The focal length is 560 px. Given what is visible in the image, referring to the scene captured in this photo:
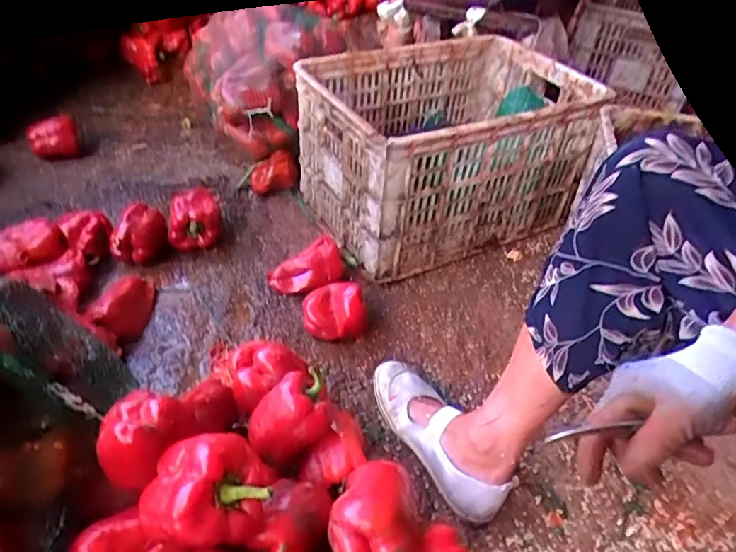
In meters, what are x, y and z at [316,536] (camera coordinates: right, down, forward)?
(-0.053, 0.270, 0.576)

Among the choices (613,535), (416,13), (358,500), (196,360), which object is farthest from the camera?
(416,13)

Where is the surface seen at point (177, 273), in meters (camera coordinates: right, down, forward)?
(-0.344, -0.004, 1.005)

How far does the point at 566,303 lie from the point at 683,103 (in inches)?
47.63

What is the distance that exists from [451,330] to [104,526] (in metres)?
0.577

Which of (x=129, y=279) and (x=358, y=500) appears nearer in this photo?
(x=358, y=500)

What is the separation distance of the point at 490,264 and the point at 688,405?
27.46 inches

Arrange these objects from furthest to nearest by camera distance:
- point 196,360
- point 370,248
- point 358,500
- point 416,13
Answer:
point 416,13, point 370,248, point 196,360, point 358,500

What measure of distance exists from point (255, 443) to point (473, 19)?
1028mm

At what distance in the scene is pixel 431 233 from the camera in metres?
1.001

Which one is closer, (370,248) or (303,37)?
(370,248)

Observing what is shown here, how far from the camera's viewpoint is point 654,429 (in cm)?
40.1

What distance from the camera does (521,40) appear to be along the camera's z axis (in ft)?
3.930

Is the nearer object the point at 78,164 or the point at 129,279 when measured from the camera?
the point at 129,279

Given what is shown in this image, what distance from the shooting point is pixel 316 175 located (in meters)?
1.098

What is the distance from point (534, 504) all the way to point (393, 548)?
0.263m

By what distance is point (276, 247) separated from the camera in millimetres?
1103

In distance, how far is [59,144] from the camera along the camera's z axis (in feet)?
3.704

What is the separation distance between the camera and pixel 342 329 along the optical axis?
89.4 centimetres

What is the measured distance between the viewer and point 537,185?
1068 mm

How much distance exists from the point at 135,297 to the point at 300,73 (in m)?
0.476

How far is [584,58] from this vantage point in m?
1.505

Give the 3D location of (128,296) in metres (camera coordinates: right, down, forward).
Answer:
(-0.381, 0.033, 0.883)
